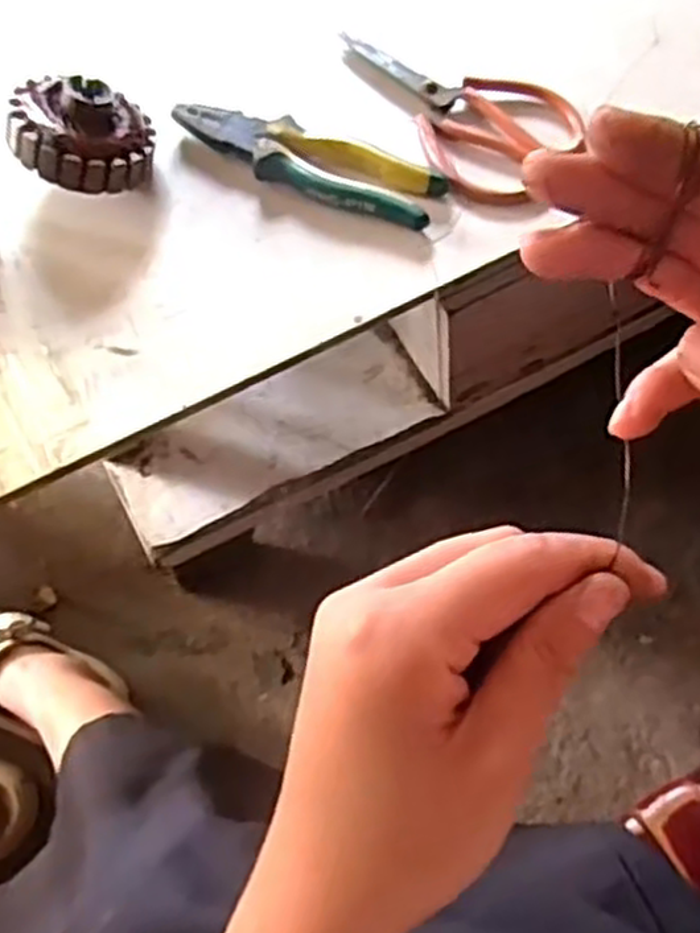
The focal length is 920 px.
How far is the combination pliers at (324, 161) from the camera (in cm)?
62.4
